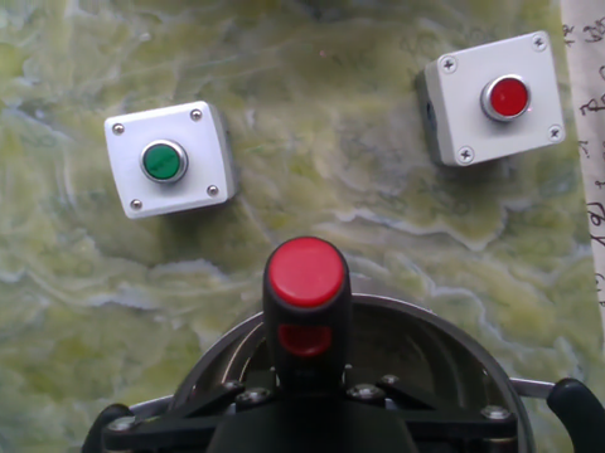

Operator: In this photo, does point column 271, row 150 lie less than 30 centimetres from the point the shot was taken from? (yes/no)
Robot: no
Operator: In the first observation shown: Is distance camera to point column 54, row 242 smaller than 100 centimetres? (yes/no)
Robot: yes
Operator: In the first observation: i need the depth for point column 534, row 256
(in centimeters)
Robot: roughly 46.7 centimetres
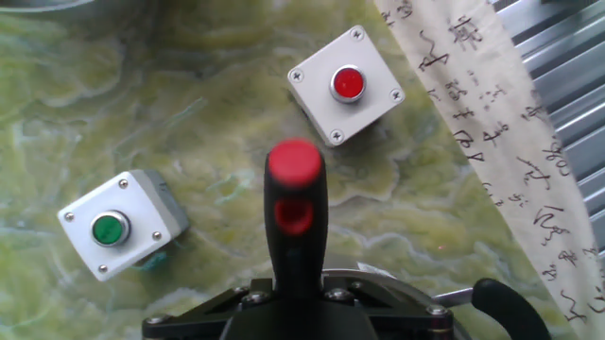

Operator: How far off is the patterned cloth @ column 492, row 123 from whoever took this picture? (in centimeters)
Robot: roughly 43.0 centimetres
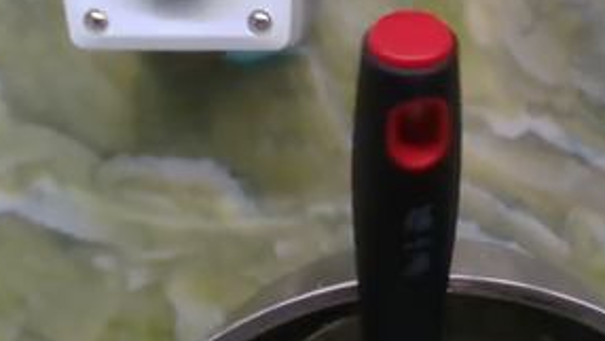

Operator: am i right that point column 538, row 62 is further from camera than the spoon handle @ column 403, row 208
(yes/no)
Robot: yes
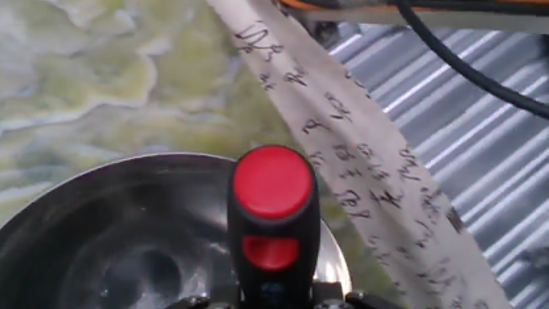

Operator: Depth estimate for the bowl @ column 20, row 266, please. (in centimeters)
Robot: roughly 39.1 centimetres
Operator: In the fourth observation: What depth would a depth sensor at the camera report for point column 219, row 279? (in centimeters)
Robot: roughly 52.4 centimetres
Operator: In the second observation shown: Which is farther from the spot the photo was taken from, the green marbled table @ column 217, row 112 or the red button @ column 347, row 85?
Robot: the green marbled table
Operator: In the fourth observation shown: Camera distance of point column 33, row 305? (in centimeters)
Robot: roughly 41.8 centimetres
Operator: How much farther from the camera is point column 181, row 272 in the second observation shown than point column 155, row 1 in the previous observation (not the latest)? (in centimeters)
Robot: 11.2 centimetres
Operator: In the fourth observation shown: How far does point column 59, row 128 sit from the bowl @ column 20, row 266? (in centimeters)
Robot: roughly 12.2 centimetres
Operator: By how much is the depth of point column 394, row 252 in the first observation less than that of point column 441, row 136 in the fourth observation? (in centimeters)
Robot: 13.4 centimetres
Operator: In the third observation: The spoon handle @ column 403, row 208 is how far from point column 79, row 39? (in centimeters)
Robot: roughly 16.0 centimetres
